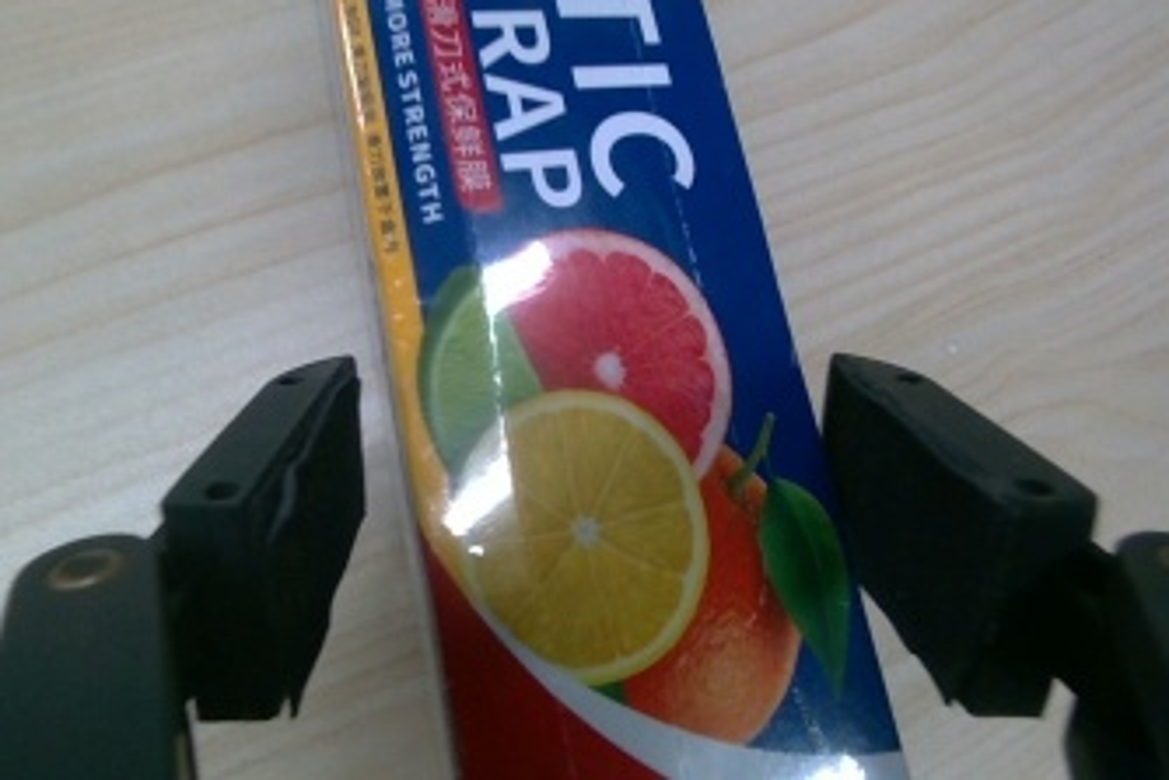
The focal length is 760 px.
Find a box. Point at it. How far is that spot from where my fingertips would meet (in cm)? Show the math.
Where the fingertips would meet: at (583, 411), depth ≈ 11.4 cm
Box: at (656, 645), depth ≈ 8.1 cm
Forward = object depth - fingertip depth = 8.1 - 11.4 = -3.3 cm
Right of the fingertips ≈ 0.5 cm
Down from the fingertips ≈ 2.3 cm
Total distance = √(forward² + right² + down²) = √((-3.3)² + 0.5² + 2.3²) = 4.1 cm
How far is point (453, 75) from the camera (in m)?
0.091
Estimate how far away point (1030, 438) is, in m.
0.155
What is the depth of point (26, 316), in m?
0.130
